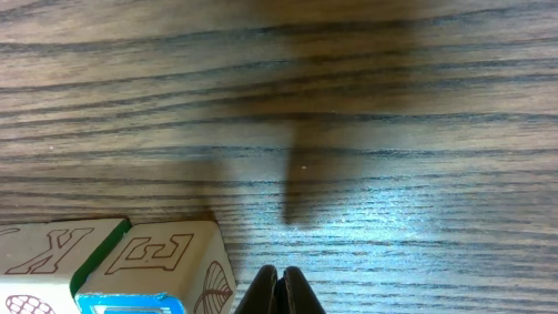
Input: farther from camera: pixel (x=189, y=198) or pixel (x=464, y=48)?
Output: Pixel (x=189, y=198).
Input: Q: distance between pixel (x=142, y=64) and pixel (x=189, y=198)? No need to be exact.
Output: 4 cm.
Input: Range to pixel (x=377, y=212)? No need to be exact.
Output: 10 cm.
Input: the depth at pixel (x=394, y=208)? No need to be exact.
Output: 10 cm.
